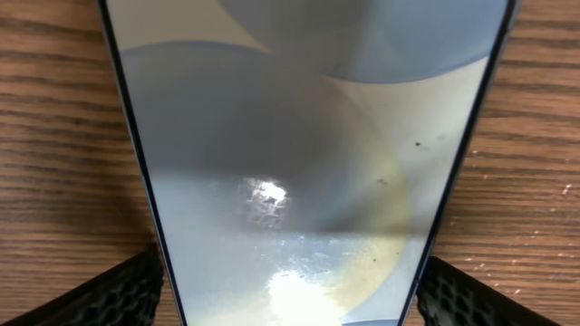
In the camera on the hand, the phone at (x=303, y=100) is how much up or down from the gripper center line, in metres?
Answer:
Offset is 0.055 m up.
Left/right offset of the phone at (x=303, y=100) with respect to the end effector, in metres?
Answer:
0.004 m right to line up with the phone at (x=303, y=100).
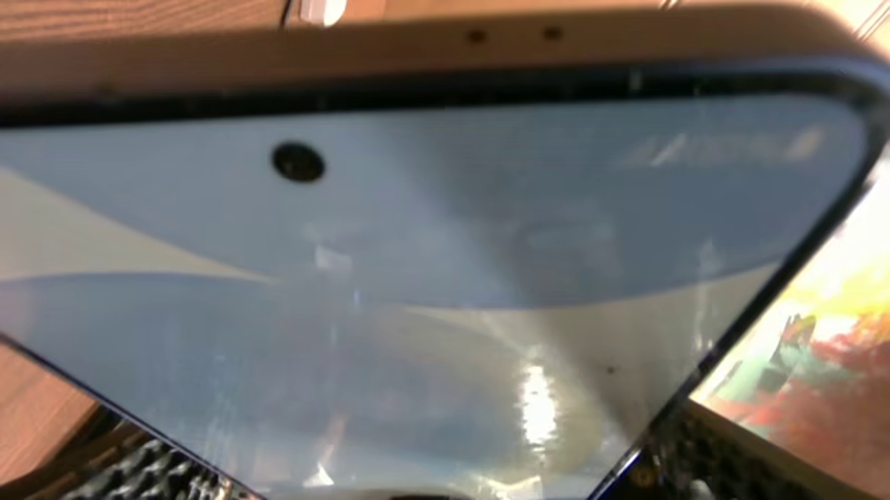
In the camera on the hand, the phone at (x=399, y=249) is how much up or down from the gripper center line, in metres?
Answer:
Offset is 0.050 m up.
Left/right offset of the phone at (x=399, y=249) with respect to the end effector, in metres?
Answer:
0.004 m left to line up with the phone at (x=399, y=249).
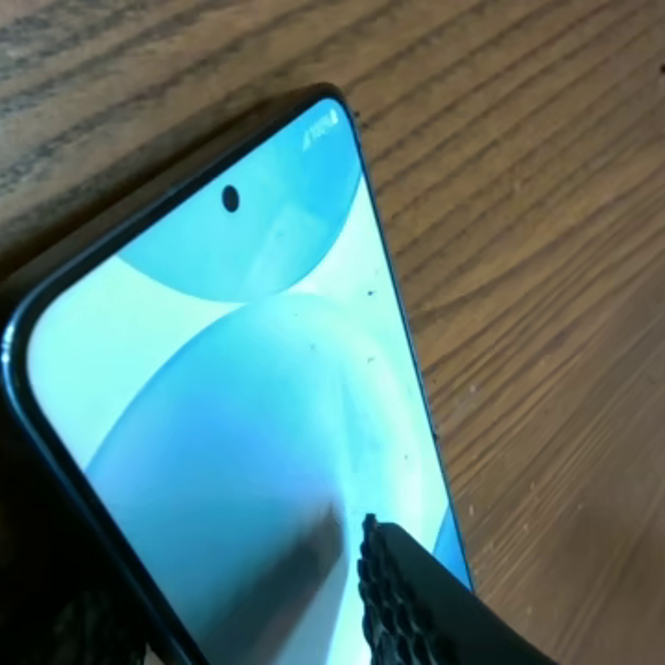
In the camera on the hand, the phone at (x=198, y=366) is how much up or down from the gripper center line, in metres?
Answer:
Offset is 0.032 m up.
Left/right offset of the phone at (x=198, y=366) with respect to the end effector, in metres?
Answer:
0.007 m left to line up with the phone at (x=198, y=366).
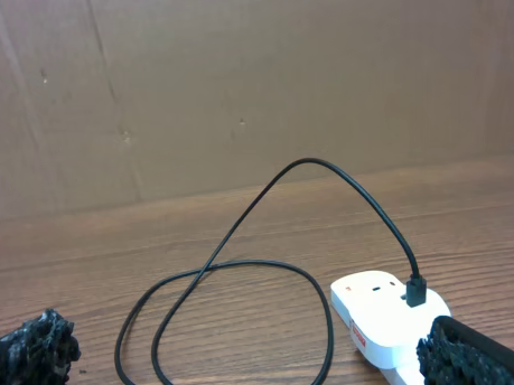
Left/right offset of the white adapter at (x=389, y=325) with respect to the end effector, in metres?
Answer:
0.097 m right to line up with the white adapter at (x=389, y=325).
